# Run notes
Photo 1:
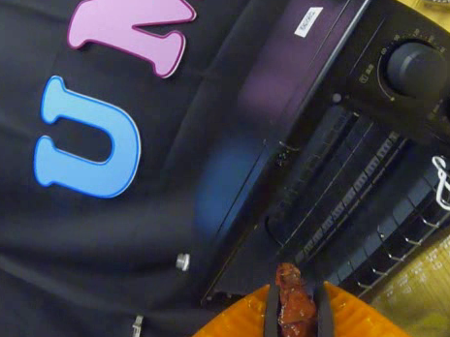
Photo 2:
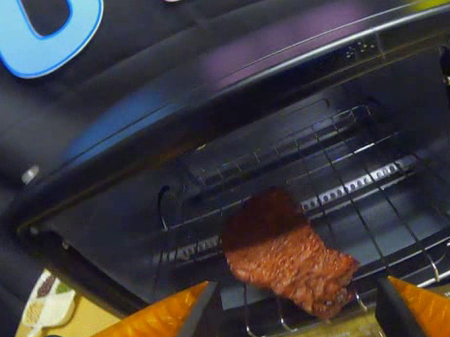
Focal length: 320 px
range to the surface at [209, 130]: 0.114 m
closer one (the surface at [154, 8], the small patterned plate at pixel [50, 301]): the small patterned plate at pixel [50, 301]
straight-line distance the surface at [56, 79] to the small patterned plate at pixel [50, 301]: 0.500 m
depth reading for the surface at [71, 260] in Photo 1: 0.847 m
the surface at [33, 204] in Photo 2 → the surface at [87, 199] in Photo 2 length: 0.034 m
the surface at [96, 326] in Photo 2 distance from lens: 0.310 m
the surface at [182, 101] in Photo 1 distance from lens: 0.727 m
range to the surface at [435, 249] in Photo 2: 0.159 m
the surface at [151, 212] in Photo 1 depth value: 0.863 m
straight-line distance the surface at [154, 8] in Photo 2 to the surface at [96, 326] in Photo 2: 0.618 m
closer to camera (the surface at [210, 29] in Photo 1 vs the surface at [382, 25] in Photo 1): the surface at [382, 25] in Photo 1
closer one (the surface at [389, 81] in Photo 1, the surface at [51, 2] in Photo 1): the surface at [389, 81] in Photo 1
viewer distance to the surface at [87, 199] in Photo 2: 0.137 m
